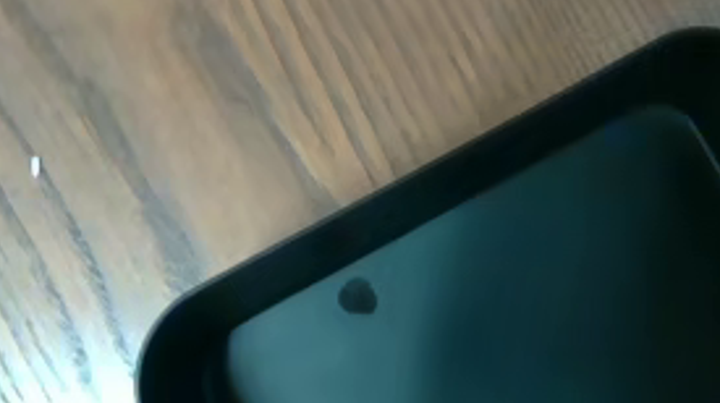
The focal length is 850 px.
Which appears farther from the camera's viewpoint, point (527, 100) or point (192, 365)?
point (527, 100)

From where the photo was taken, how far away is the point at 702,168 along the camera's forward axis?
0.256m

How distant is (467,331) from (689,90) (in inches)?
3.81

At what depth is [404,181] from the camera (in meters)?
0.217

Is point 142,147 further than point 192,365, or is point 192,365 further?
point 142,147

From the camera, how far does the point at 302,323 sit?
0.811 feet

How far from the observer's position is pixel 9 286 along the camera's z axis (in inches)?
9.84

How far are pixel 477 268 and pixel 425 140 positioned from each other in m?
0.042

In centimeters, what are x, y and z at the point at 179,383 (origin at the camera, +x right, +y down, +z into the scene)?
(-4.8, 4.9, 22.9)

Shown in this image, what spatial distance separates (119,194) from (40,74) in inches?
1.72

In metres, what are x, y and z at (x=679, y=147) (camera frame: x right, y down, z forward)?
(0.098, -0.016, 0.257)

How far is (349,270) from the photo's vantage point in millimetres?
249

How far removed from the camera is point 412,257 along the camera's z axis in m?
0.251

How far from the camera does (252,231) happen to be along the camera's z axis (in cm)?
25.3

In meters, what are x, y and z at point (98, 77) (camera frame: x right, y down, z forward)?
(-0.078, -0.037, 0.260)

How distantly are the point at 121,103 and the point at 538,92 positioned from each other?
0.412 feet

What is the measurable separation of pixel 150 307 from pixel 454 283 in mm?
89

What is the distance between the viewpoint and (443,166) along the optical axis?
0.220 metres

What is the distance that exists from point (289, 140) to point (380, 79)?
33 millimetres

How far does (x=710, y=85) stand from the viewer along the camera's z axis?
0.788 ft
